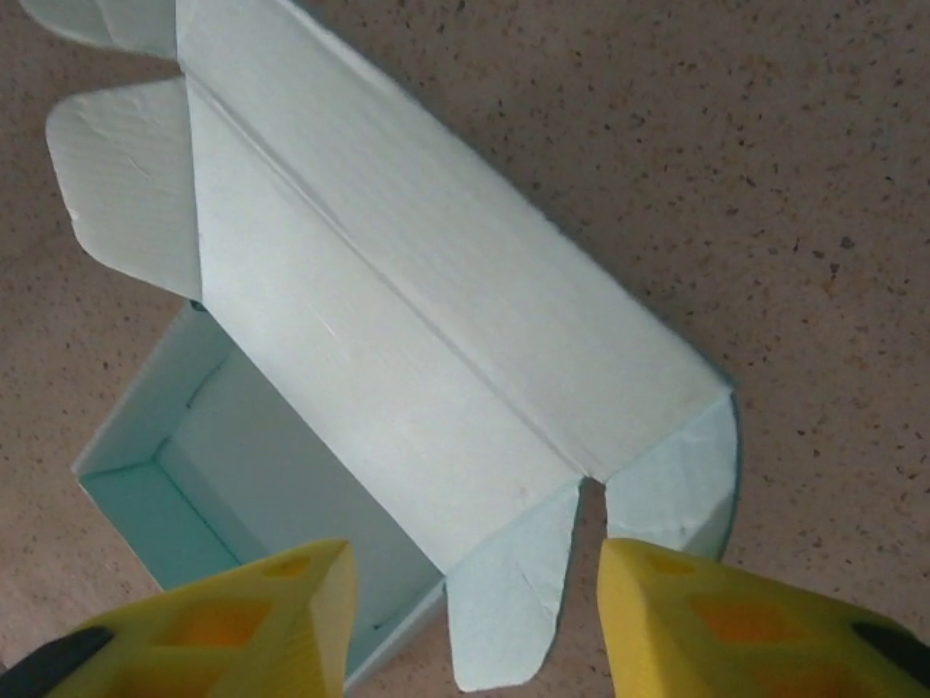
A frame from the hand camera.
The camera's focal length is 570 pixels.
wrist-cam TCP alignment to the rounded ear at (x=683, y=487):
right by 3.7 centimetres, up by 0.7 centimetres
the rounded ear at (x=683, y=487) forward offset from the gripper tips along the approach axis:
1.2 centimetres
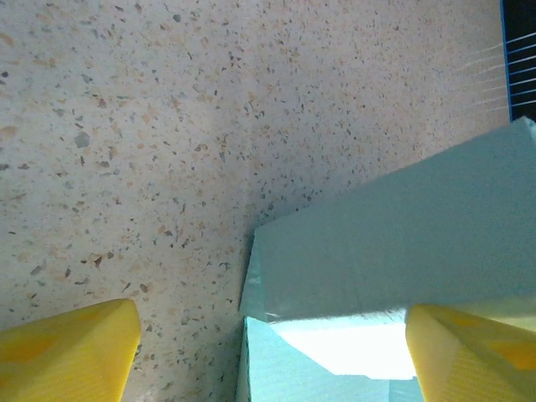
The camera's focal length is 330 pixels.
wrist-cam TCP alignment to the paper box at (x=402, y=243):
right by 3.9 centimetres, up by 1.7 centimetres
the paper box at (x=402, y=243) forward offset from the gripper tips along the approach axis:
1.5 centimetres
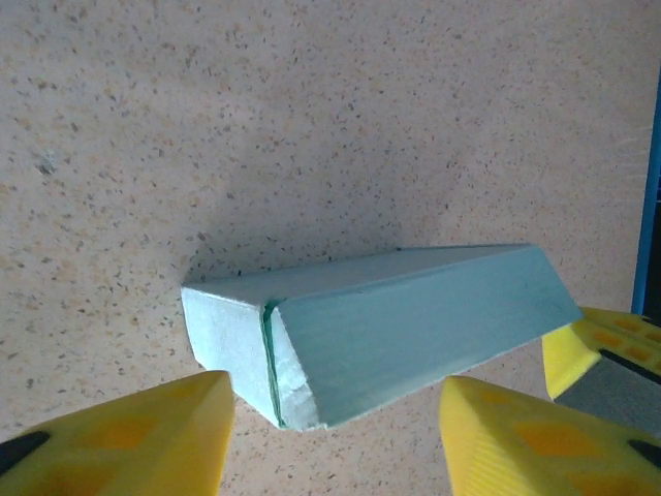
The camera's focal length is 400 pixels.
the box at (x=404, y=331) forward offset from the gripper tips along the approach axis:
4.1 centimetres
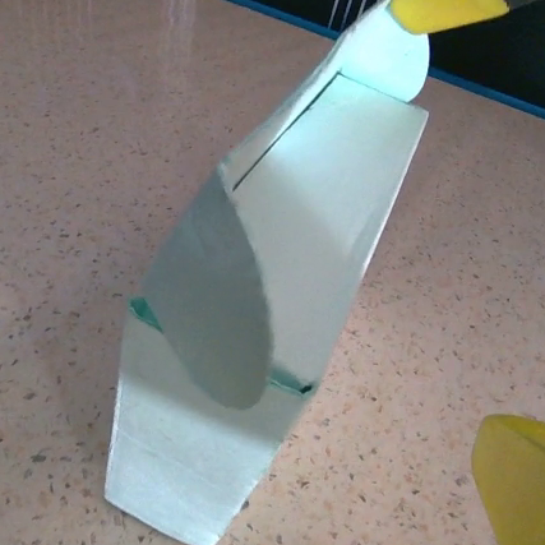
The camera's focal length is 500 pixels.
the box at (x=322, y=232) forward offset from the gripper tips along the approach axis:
4.7 centimetres
